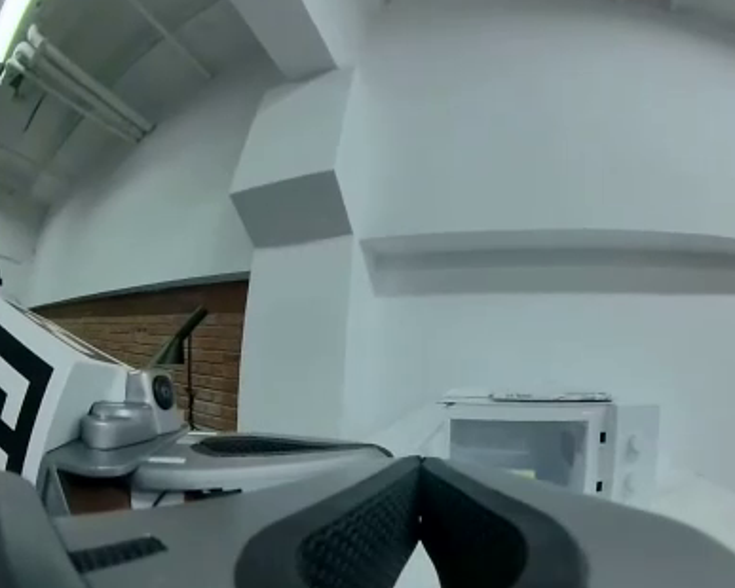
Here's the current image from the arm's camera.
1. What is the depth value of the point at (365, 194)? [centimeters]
I'd say 96 cm.
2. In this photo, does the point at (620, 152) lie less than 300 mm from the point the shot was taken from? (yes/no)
no
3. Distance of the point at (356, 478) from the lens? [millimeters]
Close to 86 mm.
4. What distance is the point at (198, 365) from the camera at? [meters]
I'd say 1.35 m.
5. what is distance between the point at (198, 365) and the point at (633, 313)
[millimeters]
1835 mm
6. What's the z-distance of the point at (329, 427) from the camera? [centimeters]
Estimated at 78 cm.
